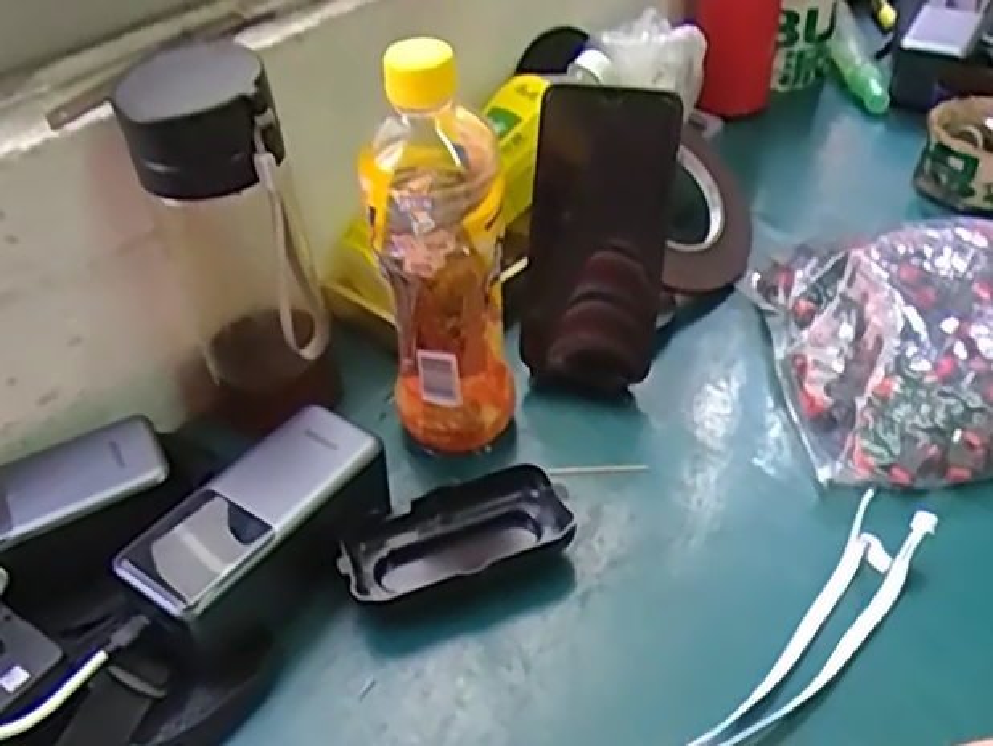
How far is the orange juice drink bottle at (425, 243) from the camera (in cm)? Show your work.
Edge pixels: (410, 38), (472, 452)
Actual size ~ 20.1 cm
Apparent size = sqrt((472 - 410)**2 + (452 - 38)**2) = 419 px
Focal length ~ 960 px
Distance = focal length * actual size / apparent size = 960 * 20.1 / 419 = 46.1 cm
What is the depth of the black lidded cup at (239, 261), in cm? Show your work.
Edge pixels: (174, 46), (296, 411)
Actual size ~ 19.4 cm
Apparent size = sqrt((296 - 174)**2 + (411 - 46)**2) = 385 px
Distance = focal length * actual size / apparent size = 960 * 19.4 / 385 = 48.4 cm
